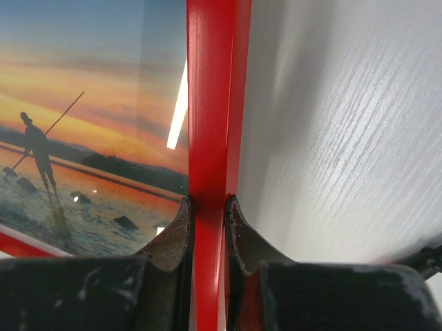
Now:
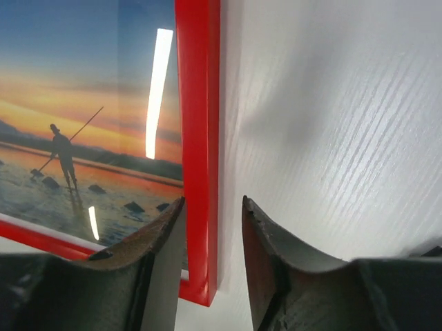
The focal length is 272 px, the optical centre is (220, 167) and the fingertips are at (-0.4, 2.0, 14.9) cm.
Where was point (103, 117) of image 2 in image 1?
[86, 106]
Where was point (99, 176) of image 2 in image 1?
[83, 182]
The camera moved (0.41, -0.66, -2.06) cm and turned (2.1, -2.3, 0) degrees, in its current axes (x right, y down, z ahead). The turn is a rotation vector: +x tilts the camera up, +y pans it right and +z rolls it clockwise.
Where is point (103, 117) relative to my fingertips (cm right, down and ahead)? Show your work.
Match in image 1: (86, 106)
Lens distortion: small
With the camera's turn undone = (86, 106) rotated by (-2.1, 2.3, 0) degrees = (100, 117)
Parallax in x = 100 - 103 = -3 px, too small to triangulate
Depth by eye ≈ 21.6 cm
Right of the camera = (x - centre x) × depth / focal length = (103 - 220) × 21.6 / 272 = -9.3 cm
Down from the camera = (y - centre y) × depth / focal length = (117 - 167) × 21.6 / 272 = -4.0 cm
From the fingertips = (right, down, depth) - fingertips = (-9.3, -4.0, 21.6) - (-0.4, 2.0, 14.9) = (-8.9, -6.0, 6.7) cm
If I closed now, would that point be between the fingertips? no
